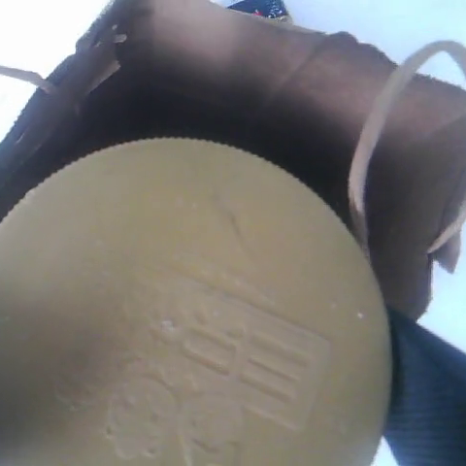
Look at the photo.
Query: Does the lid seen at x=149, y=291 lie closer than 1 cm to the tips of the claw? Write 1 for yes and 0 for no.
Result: 0
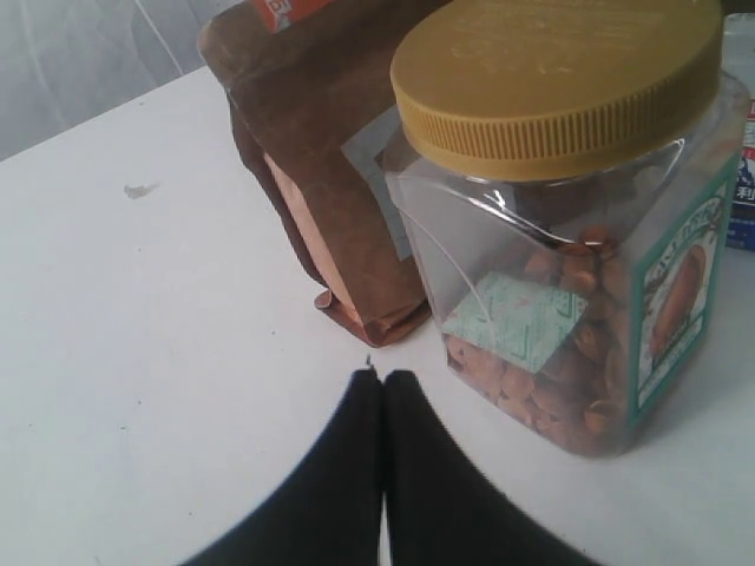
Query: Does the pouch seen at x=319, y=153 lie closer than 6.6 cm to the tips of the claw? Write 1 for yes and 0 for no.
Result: 0
